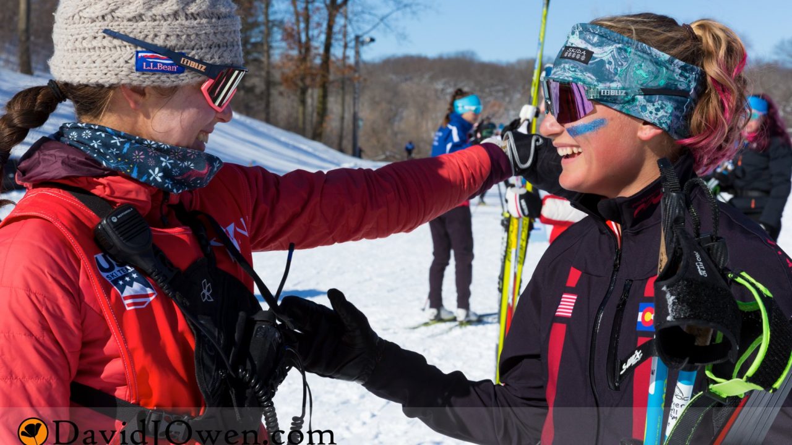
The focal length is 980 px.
the patterned teal headband distance to camera: 5 feet
line length the black glove near (x=333, y=337) to the patterned teal headband near (x=630, y=73): 2 feet
more distant of the snowflake patterned neck gaiter / the black glove near (x=333, y=337): the black glove
camera range to pixel (x=18, y=122): 4 feet
pixel (x=688, y=123) camera depth: 5 feet
estimated depth of pixel (x=766, y=314): 4 feet
camera-to-pixel (x=537, y=378) distance: 5 feet
